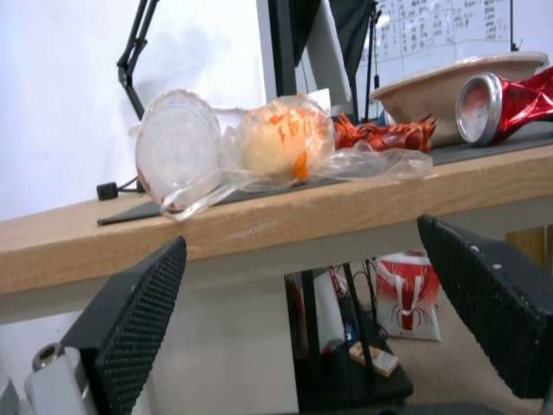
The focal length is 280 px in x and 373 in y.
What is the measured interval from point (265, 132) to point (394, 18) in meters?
2.850

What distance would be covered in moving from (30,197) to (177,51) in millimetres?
553

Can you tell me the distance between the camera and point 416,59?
2.562 meters

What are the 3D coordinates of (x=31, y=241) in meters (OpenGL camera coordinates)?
(-0.174, -0.014, -0.192)

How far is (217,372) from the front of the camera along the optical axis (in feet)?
2.997

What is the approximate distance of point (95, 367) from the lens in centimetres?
6.8

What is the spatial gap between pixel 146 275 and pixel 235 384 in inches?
36.47

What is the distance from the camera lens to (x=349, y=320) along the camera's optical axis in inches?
55.61

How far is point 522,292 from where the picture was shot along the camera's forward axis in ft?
0.227

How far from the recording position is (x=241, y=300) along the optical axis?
2.903 feet

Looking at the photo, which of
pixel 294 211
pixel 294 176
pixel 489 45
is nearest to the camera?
pixel 294 211

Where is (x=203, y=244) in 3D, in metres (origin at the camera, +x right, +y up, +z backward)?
(-0.048, -0.014, -0.176)

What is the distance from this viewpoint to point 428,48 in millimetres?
2554

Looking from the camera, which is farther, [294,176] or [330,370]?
[330,370]

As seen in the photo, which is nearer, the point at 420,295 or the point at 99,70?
the point at 99,70

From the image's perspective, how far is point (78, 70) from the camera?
2.591ft

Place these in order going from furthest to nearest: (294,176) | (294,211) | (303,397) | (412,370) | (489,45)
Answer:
(489,45)
(412,370)
(303,397)
(294,176)
(294,211)

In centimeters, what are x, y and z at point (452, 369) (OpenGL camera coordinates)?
(72.6, -48.7, -118.2)

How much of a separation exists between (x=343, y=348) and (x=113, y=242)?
1238mm

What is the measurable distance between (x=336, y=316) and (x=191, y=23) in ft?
3.119

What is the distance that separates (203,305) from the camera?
88.1 cm

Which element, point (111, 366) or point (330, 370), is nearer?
point (111, 366)

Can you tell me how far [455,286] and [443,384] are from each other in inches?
50.53
